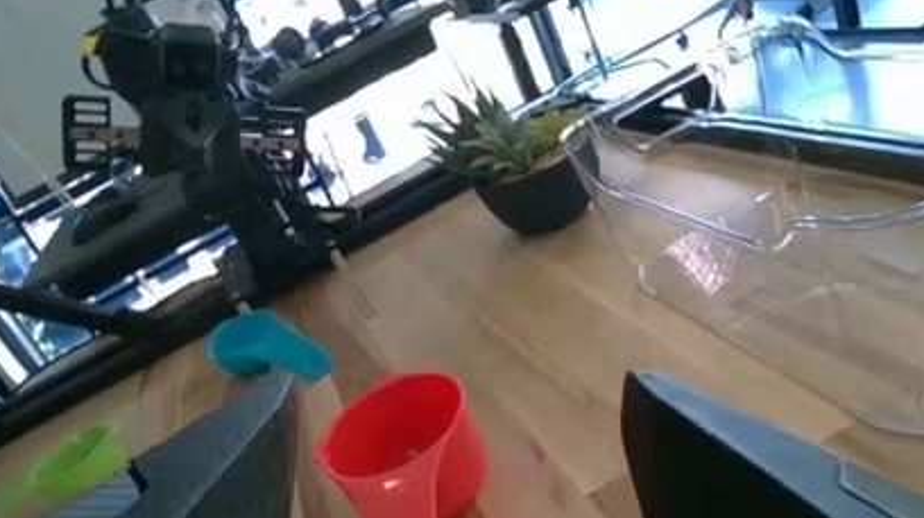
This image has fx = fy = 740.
Is the red cup positioned less than 13 cm from the arm's fingertips?
Answer: No.
